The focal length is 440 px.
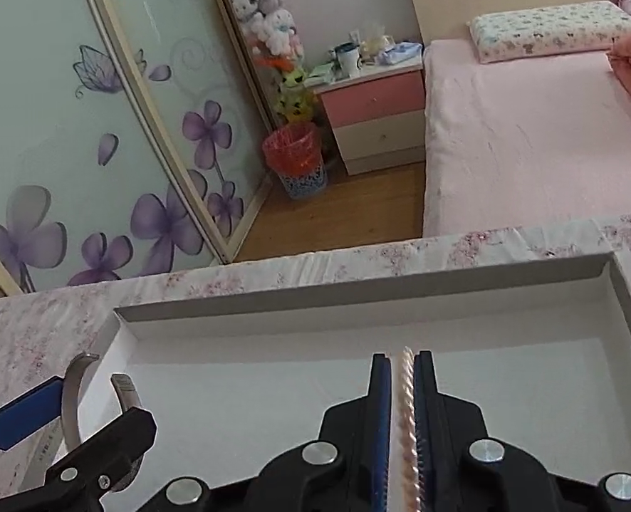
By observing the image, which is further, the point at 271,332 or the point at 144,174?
the point at 144,174

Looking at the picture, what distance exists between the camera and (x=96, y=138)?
1216mm

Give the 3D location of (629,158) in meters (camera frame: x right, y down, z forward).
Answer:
(0.643, -0.210, 0.728)

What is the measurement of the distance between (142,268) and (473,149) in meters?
1.06

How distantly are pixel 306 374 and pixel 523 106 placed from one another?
3.560ft

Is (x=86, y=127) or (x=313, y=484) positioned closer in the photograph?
(x=313, y=484)

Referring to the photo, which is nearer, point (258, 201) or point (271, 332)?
point (271, 332)

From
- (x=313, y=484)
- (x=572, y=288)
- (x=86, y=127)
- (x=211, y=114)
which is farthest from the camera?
(x=211, y=114)

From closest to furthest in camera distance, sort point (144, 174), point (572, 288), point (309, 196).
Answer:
1. point (572, 288)
2. point (144, 174)
3. point (309, 196)

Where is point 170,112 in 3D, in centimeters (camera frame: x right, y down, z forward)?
(-55.7, -52.4, 152.2)

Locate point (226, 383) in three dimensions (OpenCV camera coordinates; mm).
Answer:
(-54, 74, 248)

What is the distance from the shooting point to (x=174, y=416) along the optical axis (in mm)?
242

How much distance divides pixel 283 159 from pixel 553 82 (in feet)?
3.74

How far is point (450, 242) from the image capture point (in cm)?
27.7

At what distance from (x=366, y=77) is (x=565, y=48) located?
2.579 feet

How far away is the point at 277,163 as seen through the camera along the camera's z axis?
6.211ft

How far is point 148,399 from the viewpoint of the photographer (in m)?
0.26

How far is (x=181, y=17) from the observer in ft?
5.20

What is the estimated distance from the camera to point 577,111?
93.5cm

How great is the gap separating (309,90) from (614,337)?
186.4cm

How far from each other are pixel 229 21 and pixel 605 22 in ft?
5.44

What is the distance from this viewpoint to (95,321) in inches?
14.65

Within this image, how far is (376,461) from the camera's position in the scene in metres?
0.08
